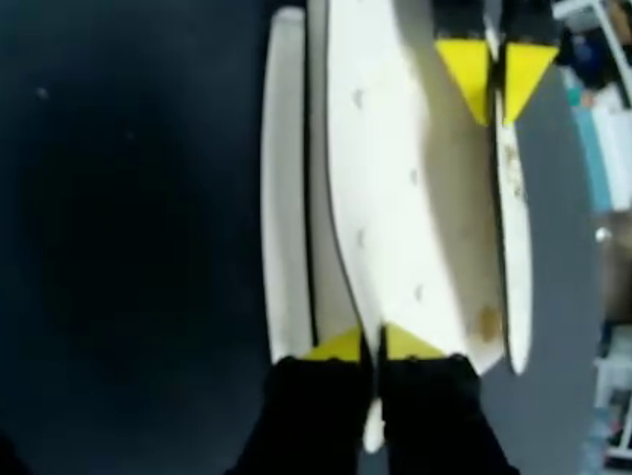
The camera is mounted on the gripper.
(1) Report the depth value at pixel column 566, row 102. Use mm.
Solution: roughly 320 mm
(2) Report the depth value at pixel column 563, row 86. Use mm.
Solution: roughly 323 mm
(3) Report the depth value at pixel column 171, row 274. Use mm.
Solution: roughly 126 mm
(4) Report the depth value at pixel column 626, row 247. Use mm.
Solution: roughly 2719 mm
